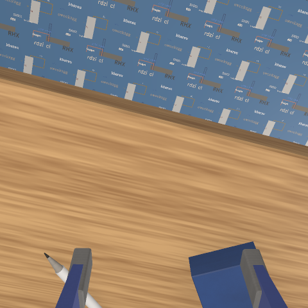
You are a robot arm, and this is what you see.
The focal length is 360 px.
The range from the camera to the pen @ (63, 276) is 12.7 inches.
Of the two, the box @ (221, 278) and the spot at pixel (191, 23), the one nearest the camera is the box @ (221, 278).
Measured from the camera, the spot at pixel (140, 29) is 39.6 inches away.
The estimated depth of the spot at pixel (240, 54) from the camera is 41.1 inches.
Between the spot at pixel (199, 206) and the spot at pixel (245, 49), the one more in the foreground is the spot at pixel (199, 206).
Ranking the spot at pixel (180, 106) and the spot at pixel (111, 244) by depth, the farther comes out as the spot at pixel (180, 106).
